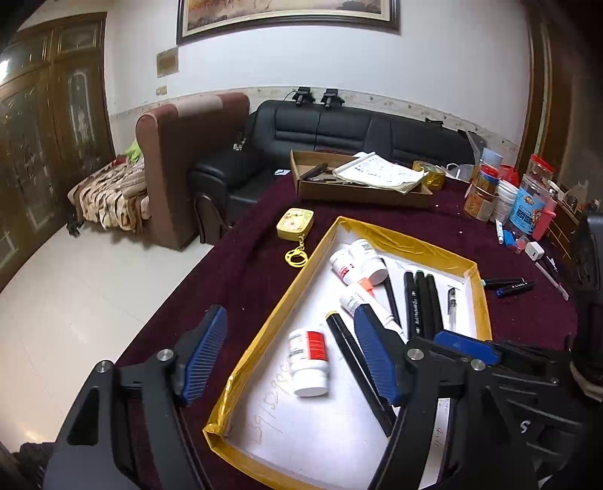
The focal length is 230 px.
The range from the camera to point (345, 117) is 1.33m.
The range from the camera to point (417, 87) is 1.18m.
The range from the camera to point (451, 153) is 1.21m.
